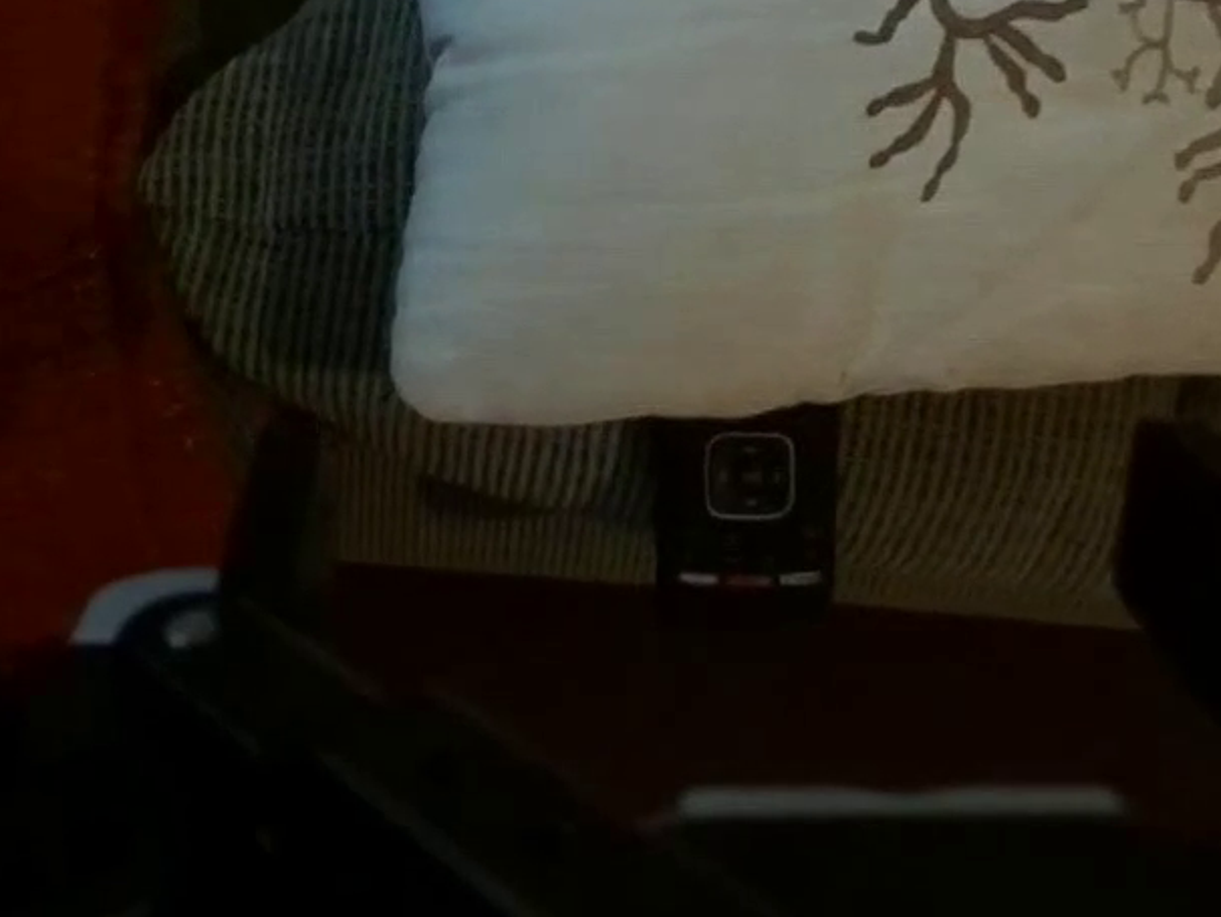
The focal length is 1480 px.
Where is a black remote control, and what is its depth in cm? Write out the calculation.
Position in the image: (740, 466)
Endpoints: (655, 511), (835, 511)
Apparent size = 835 - 655 = 180 px
Actual size ≈ 5.2 cm
Depth = focal length × actual size / apparent size = 1480 × 5.2 / 180 = 42.8 cm
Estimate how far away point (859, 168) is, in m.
0.353
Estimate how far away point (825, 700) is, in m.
0.668
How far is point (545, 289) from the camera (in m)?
0.359
